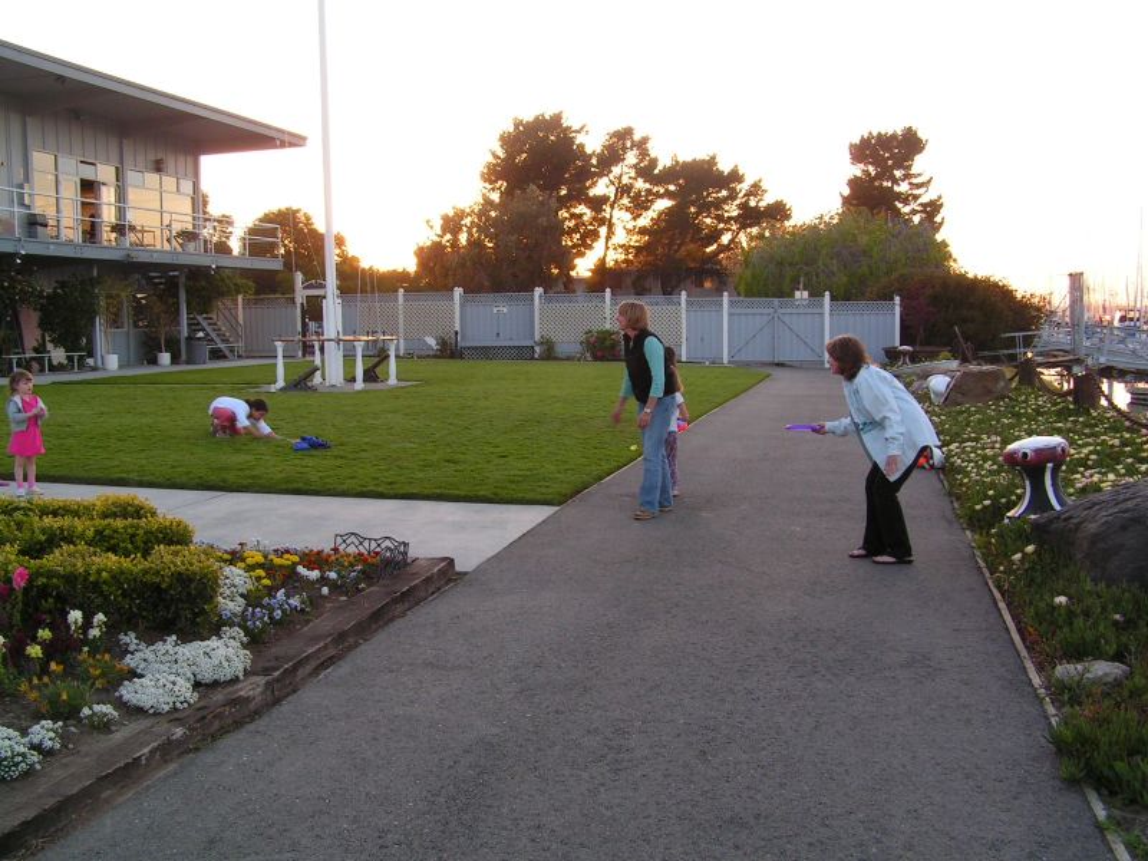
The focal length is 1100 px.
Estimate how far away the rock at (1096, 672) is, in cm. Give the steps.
Endpoints: (1053, 672), (1130, 672)
True span ≈ 32.0 cm
Apparent span = 1130 − 1053 = 77 px
Depth = focal length × true span / apparent span = 1100 × 32.0 / 77 = 457.1 cm
